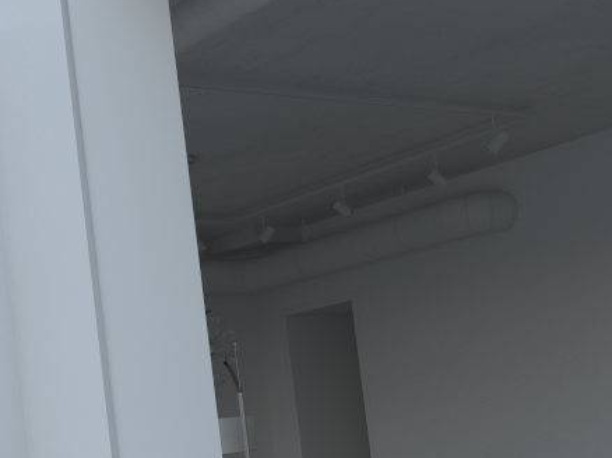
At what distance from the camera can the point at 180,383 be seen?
11.3 feet

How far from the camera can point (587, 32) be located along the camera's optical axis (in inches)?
263

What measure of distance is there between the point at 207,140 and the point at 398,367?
360 cm

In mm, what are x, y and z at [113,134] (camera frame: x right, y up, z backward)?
(-535, 261, -3465)

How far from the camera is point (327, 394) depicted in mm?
12000

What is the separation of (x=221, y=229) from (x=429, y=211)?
2.22 metres

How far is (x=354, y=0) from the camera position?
5684 millimetres

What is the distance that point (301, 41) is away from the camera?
6.15 m

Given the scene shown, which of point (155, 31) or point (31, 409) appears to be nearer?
point (155, 31)

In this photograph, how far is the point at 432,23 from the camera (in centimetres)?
616

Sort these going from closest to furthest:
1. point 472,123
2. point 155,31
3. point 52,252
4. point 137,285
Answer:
point 137,285
point 155,31
point 52,252
point 472,123

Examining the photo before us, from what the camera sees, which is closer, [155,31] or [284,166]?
[155,31]

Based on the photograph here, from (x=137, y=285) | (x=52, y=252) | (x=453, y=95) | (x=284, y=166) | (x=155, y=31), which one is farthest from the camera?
(x=284, y=166)

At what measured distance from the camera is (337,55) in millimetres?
6461

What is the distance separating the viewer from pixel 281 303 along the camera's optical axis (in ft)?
39.0

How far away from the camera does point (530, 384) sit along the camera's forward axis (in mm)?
9608

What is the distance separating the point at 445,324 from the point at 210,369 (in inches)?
273

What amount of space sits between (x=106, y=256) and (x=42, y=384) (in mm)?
1085

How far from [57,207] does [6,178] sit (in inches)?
15.3

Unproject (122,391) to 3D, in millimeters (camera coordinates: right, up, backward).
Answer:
(-497, -439, -3307)

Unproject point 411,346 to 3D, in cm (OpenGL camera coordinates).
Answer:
(90, -101, -1057)

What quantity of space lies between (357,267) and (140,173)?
7.67 m

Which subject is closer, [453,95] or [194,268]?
[194,268]
